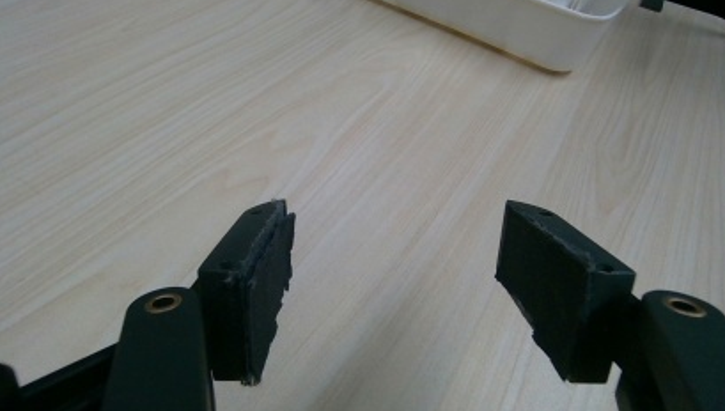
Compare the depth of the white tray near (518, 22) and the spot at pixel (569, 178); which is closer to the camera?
The spot at pixel (569, 178) is nearer the lens.

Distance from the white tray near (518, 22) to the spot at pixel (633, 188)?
Best guess: 14.6 cm.

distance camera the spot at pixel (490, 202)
Maybe 21.8 cm.

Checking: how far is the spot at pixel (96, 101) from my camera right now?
Somewhere near 23.9 cm.

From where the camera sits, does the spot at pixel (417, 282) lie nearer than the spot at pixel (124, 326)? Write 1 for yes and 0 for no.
0

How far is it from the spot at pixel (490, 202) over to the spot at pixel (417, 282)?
Roughly 6.9 cm.

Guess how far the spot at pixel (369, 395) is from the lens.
I'd say 15.2 cm.

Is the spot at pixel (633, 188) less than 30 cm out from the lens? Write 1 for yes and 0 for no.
1

